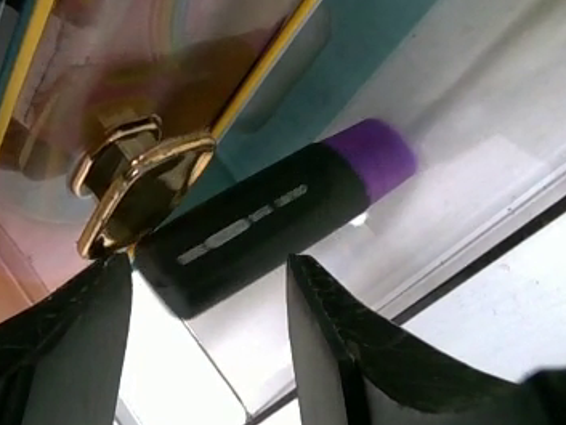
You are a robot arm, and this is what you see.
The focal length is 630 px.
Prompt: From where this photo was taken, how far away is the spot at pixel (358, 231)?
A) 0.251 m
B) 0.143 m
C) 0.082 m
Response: A) 0.251 m

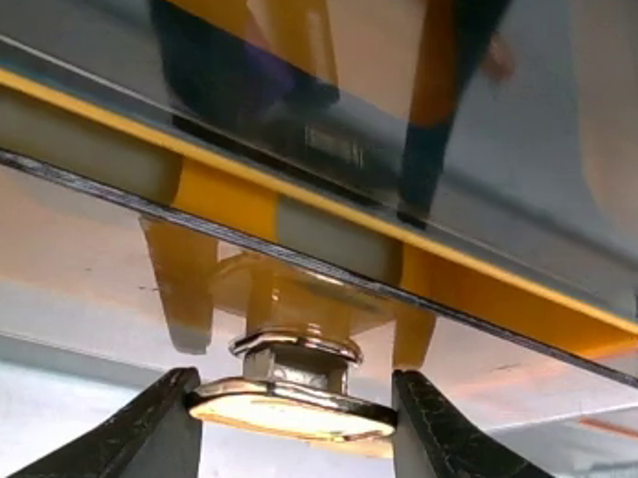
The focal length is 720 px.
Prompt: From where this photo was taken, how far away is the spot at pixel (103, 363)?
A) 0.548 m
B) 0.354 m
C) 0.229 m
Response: C) 0.229 m

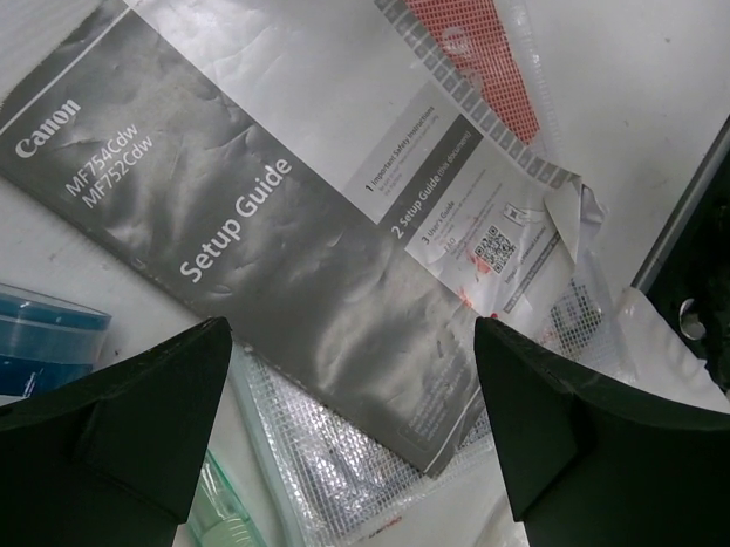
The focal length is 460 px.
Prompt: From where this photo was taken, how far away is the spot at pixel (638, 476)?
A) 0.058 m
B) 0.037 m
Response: A) 0.058 m

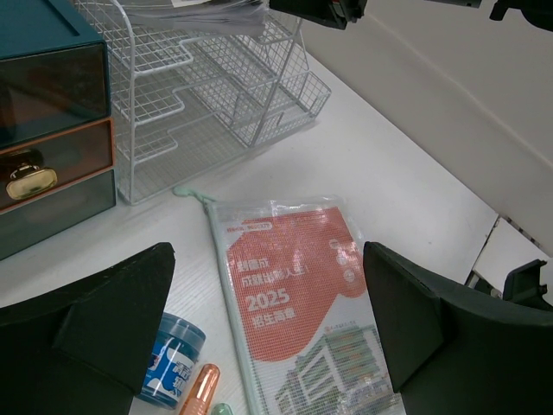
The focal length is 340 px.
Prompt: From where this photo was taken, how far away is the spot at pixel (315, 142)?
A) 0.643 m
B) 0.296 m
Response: A) 0.643 m

